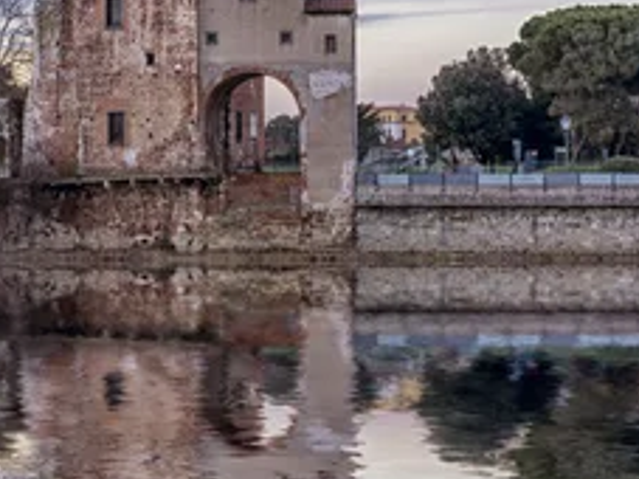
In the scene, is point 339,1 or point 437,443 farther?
point 339,1

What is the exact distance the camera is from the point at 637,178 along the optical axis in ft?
180

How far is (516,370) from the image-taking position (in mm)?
31160

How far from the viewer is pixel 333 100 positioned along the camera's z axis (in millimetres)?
57251

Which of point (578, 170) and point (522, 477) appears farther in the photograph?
point (578, 170)

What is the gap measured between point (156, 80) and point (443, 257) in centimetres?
1023

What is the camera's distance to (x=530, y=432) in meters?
24.3

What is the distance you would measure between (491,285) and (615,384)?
19883mm

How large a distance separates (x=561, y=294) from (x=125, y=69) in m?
18.1

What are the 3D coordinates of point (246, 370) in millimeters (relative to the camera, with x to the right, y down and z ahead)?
(-1136, 2020, 31180)

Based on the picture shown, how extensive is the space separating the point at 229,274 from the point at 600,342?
19360 mm

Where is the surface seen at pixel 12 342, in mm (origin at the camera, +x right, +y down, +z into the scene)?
(-5501, 1858, 35835)

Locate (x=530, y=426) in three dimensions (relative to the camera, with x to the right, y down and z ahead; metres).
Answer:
(2.54, 2.25, 24.81)

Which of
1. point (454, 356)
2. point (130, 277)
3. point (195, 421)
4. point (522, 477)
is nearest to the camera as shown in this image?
point (522, 477)

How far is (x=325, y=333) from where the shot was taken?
37.2 meters

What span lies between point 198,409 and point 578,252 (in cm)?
3004

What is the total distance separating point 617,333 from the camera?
36916 millimetres

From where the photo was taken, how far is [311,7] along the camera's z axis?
57.9 m

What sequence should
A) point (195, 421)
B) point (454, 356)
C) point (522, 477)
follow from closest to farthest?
point (522, 477)
point (195, 421)
point (454, 356)

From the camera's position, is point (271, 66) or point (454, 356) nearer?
point (454, 356)

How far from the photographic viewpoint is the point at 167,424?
24976 millimetres

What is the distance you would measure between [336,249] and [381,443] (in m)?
33.1

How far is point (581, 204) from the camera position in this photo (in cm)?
5480
